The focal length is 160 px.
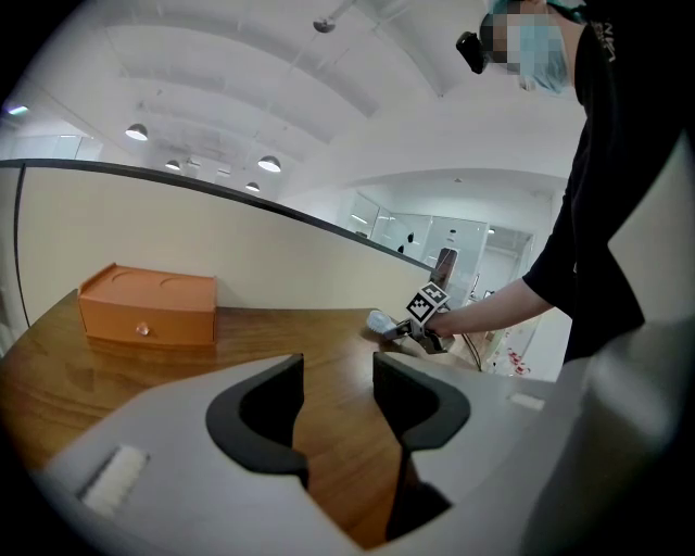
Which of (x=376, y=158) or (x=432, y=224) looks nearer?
(x=376, y=158)

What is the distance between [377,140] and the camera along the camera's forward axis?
2.34m

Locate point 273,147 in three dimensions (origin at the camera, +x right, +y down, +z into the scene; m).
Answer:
(-1.972, -3.528, 3.574)

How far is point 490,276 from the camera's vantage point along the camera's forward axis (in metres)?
3.24

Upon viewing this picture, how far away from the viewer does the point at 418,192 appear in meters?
3.51

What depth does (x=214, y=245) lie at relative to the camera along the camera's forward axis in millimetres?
303

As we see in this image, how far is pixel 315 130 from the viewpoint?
3.08 meters

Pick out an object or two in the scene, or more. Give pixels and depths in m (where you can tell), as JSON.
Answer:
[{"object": "orange box", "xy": [147, 307]}, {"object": "fan", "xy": [379, 323], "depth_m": 0.492}]

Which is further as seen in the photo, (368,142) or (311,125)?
(311,125)

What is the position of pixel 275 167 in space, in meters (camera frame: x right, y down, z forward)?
(-1.458, -2.260, 2.894)

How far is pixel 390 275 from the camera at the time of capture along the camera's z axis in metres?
0.75

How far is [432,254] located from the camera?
3.33 meters

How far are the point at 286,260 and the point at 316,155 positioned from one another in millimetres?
4836

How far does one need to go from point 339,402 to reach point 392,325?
322 millimetres

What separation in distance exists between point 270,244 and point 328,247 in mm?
174

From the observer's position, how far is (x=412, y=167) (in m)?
1.83

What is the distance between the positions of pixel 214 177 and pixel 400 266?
17.744 ft
